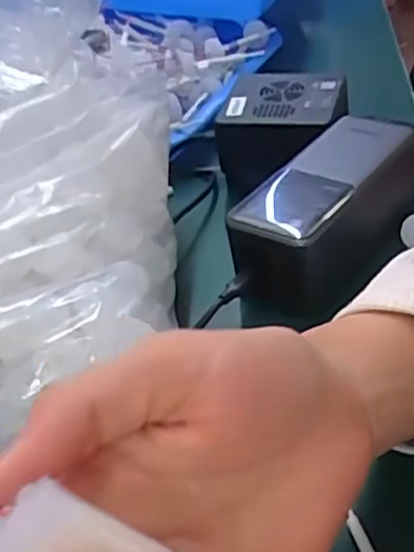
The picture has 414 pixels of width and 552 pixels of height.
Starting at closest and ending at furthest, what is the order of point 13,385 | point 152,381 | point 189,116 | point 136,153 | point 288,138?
point 152,381 < point 13,385 < point 136,153 < point 288,138 < point 189,116

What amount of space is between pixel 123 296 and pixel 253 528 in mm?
149

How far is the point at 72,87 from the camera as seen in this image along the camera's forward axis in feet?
1.15

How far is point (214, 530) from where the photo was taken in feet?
0.54

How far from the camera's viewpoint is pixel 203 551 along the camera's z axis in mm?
164

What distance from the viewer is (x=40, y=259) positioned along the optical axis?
0.998 ft

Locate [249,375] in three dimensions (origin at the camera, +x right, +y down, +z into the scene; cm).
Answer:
(1.1, 2.6, 16.9)

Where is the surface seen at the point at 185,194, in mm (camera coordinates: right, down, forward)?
(-13, -54, 479)

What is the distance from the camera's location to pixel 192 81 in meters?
0.55

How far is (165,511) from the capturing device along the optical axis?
0.529ft

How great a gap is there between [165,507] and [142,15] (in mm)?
523

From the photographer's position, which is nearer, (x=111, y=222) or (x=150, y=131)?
(x=111, y=222)

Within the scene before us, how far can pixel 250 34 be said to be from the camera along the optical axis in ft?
1.88

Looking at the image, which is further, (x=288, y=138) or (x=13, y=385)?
(x=288, y=138)

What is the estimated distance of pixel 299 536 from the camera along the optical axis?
0.17 meters

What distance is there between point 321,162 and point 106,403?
25.1cm

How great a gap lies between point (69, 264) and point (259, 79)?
227 millimetres

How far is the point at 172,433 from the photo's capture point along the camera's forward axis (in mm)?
163

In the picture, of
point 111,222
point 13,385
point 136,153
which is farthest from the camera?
point 136,153

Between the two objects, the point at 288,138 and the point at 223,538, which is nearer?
the point at 223,538

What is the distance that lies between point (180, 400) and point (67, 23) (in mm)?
229

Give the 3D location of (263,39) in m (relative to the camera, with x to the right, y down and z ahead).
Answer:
(0.050, -0.189, 0.574)

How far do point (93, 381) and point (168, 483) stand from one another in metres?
0.03
